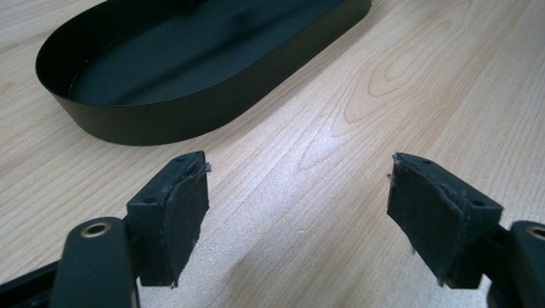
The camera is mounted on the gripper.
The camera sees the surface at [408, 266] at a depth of 115mm.
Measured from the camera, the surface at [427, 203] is 76mm away.
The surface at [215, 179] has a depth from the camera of 147mm.
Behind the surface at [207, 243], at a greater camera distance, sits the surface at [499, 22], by 104mm.
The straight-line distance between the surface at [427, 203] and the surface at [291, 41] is 136mm.
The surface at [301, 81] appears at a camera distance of 194mm.
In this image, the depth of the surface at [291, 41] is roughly 178mm.
